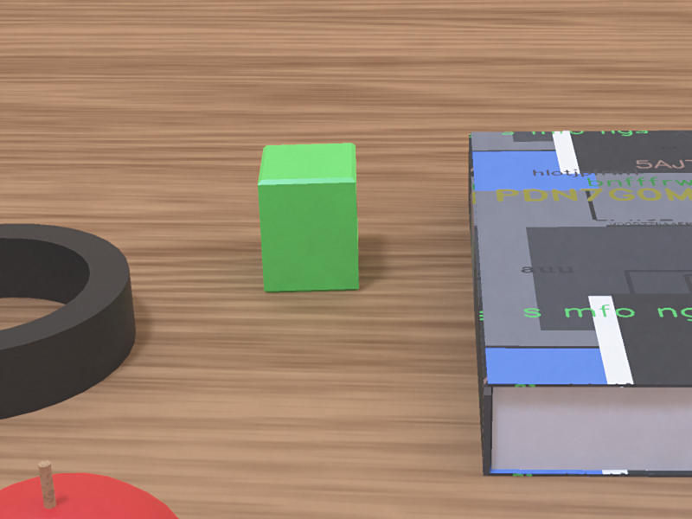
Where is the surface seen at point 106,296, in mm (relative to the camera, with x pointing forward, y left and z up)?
(458, 78, -12)

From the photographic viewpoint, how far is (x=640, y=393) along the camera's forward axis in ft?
1.27

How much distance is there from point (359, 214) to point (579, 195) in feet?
0.34

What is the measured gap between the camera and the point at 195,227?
0.57 meters

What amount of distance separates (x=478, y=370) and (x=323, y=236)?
0.09 m

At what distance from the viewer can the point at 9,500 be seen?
0.963 feet

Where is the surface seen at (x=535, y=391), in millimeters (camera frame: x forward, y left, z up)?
(389, -53, -37)

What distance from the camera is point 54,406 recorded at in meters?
0.44

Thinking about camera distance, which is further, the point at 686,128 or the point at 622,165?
the point at 686,128

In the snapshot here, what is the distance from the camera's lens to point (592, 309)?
1.395ft

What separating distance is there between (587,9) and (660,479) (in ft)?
1.68

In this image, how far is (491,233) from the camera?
0.48 m

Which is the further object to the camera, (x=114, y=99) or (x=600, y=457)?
(x=114, y=99)

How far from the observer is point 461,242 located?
0.55 m

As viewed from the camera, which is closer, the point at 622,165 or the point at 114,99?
the point at 622,165

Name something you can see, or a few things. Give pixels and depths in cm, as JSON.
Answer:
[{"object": "block", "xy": [309, 218], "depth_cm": 49.8}]

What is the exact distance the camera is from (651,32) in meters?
0.81

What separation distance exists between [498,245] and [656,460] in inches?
4.07
